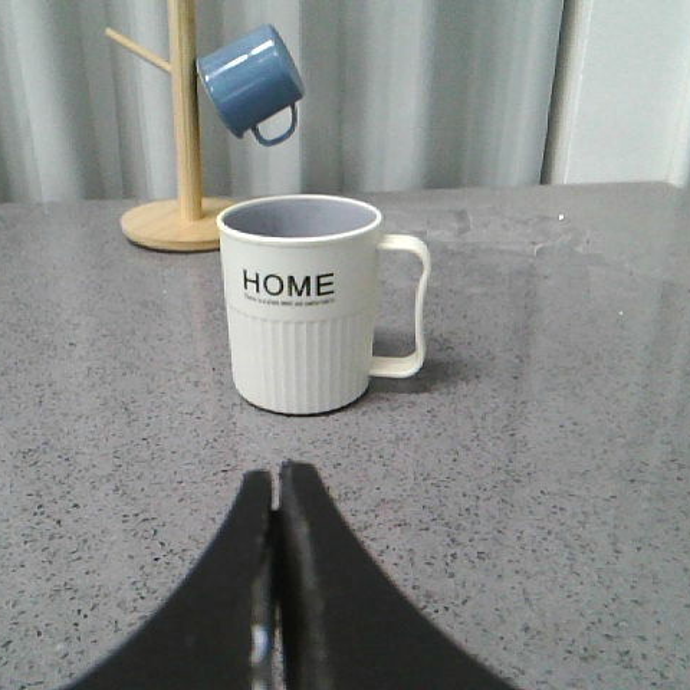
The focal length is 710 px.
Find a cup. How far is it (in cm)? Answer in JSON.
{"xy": [301, 252], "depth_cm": 32.3}
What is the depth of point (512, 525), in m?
0.289
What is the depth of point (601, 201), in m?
0.712
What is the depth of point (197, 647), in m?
0.066
